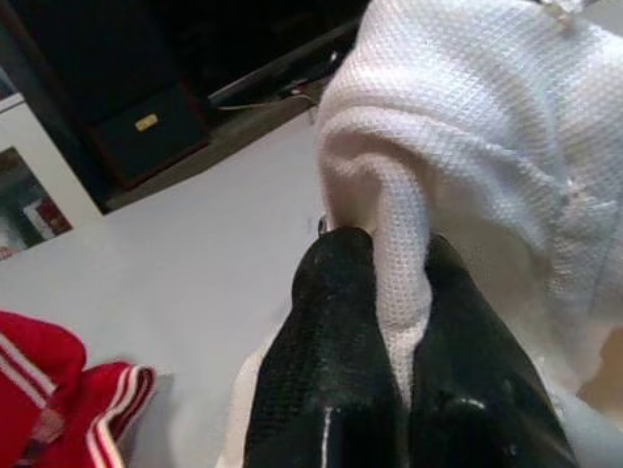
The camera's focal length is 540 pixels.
dist the pinched cloth at <492, 125> to the surface at <8, 142>? Tell me briefly.
Answer:
~1157 mm
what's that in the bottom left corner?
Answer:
It's a red piece of fabric with white stripes, probably a garment.
Give me the depth of the pinched cloth at <492, 125>. Tell me briefly.
Answer:
The depth is 69 mm.
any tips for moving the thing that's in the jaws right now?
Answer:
Keep the grip closed on the fold and lift slowly so the loose fabric doesn't slip out or snag.
Find the real distance, not the image one, between the surface at <614, 157> and the surface at <91, 442>. Tell me briefly.
Answer:
Roughly 246 mm in a straight line.
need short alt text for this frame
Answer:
Wrist camera view of a black two-finger gripper holding textured white fabric above a pale surface, with dark furniture behind.
